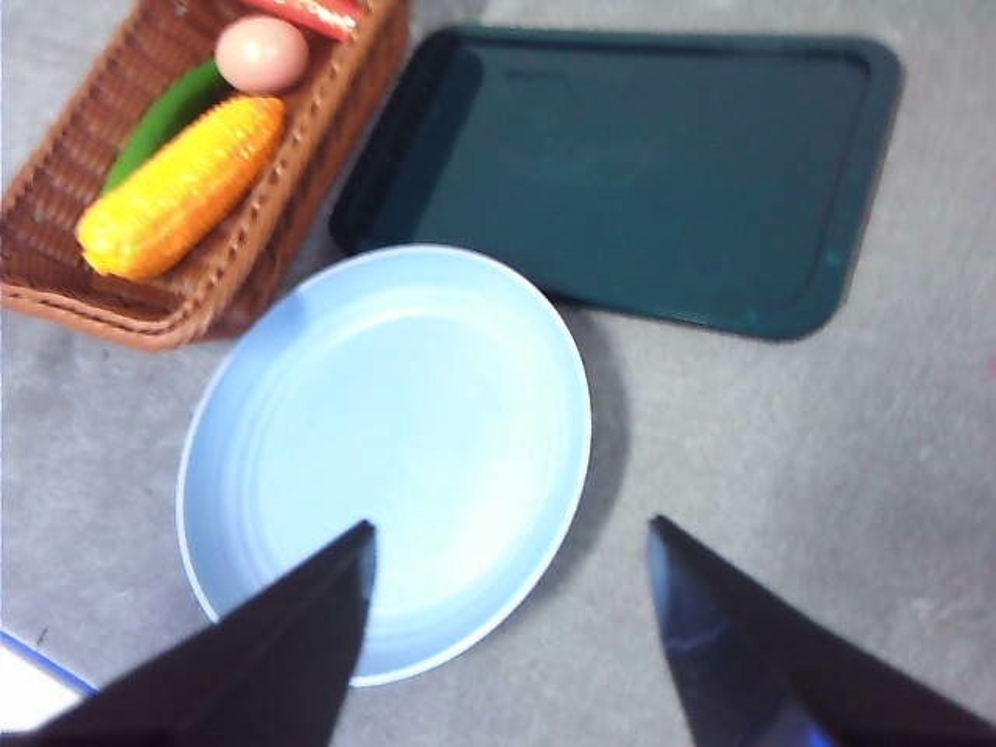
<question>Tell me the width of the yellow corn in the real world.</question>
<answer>1.9 inches</answer>
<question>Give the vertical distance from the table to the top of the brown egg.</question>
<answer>2.0 inches</answer>
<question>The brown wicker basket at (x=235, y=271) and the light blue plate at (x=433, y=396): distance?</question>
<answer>4.4 inches</answer>
